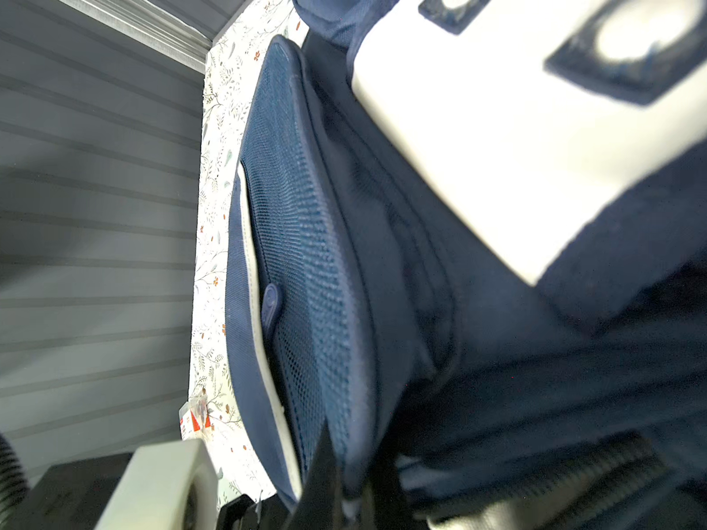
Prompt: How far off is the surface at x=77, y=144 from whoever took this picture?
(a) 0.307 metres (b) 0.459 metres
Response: b

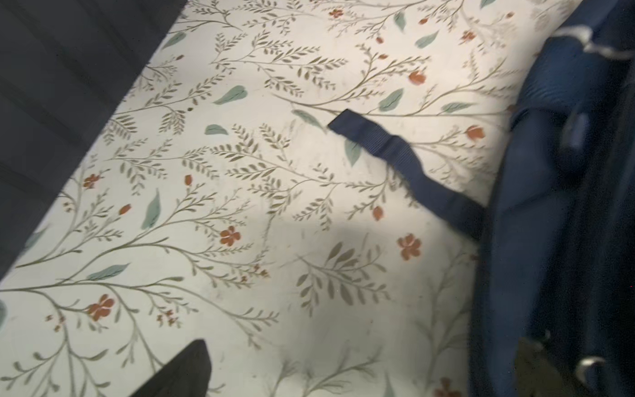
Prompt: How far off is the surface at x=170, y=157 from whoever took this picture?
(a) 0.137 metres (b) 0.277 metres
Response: b

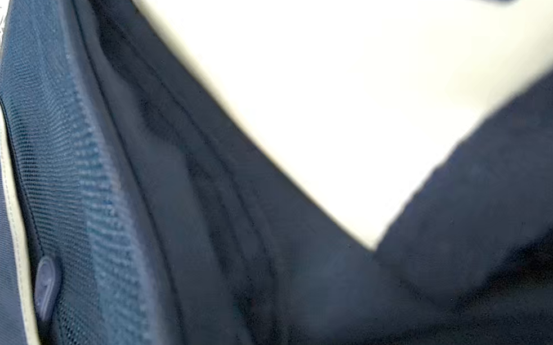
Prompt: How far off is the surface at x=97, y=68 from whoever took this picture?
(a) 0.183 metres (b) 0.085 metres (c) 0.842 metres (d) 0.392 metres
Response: b

